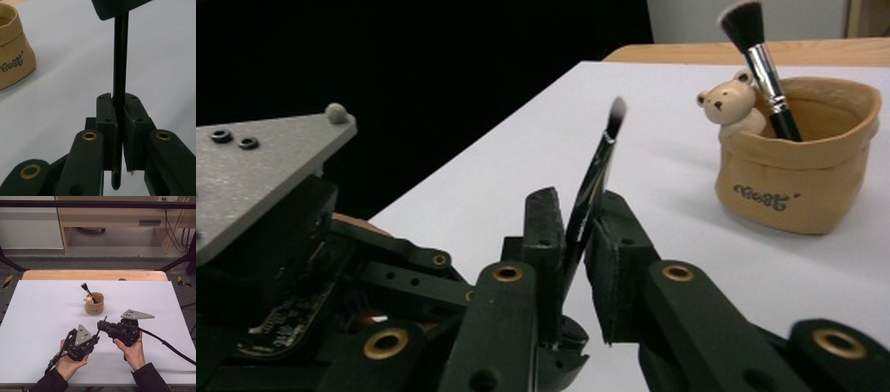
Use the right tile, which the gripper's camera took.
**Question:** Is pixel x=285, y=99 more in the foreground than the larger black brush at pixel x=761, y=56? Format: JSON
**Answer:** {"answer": false}

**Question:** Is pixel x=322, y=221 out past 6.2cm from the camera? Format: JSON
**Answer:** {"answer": true}

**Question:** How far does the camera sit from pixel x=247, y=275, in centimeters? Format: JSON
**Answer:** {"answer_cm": 9.4}

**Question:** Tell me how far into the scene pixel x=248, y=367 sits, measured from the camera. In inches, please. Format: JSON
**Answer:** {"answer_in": 4.1}

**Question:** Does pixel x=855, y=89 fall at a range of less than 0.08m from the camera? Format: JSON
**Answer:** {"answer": false}

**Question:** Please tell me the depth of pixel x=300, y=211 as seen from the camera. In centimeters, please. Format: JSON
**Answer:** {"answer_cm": 10.8}

